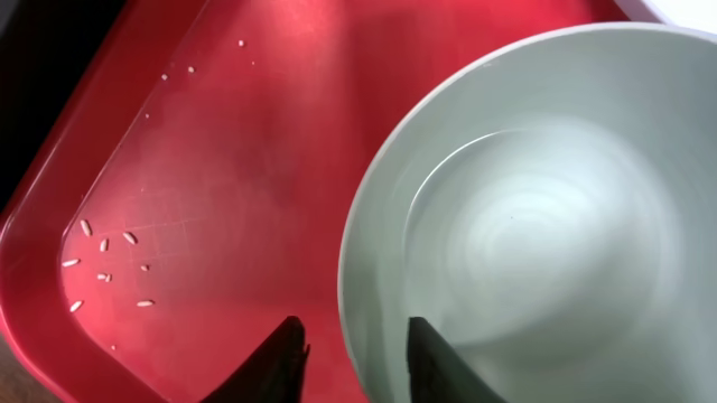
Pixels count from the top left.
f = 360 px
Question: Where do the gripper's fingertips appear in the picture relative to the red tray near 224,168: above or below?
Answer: below

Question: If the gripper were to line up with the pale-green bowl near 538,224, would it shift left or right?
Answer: right

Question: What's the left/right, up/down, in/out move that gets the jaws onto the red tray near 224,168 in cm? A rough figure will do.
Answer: left 5, up 2, forward 6

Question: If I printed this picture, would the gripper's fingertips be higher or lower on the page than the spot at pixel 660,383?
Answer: higher

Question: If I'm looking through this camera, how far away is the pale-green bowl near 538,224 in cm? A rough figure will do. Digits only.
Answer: 12

